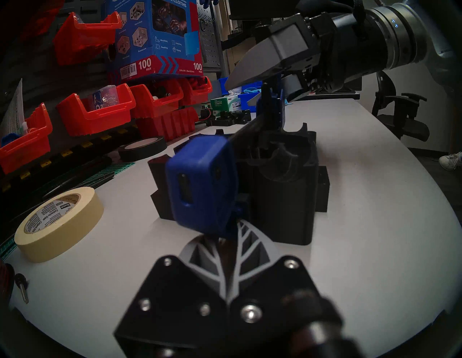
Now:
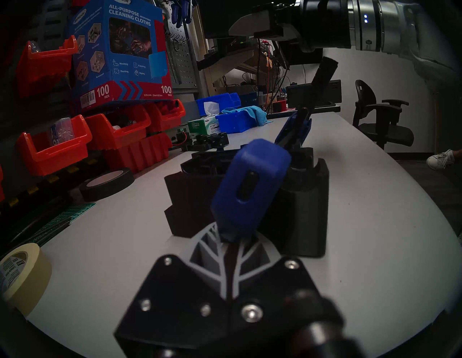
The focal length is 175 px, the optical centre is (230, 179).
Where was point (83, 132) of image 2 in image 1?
[128, 99]
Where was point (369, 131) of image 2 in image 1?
[387, 122]
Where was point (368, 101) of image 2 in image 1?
[388, 92]
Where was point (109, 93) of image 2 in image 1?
[151, 66]
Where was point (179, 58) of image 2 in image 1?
[204, 38]
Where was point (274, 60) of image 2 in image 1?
hidden
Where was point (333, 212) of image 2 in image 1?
[342, 168]
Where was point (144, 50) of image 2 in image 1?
[181, 29]
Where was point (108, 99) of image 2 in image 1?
[150, 72]
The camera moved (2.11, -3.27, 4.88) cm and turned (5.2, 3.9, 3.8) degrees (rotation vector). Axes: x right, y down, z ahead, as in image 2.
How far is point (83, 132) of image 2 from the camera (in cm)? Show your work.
In image 1: (128, 99)
Lens distortion: too large to triangulate
Depth ≈ 25.6 cm
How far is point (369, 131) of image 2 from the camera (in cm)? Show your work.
In image 1: (387, 122)
Lens distortion: too large to triangulate
Depth ≈ 123.8 cm
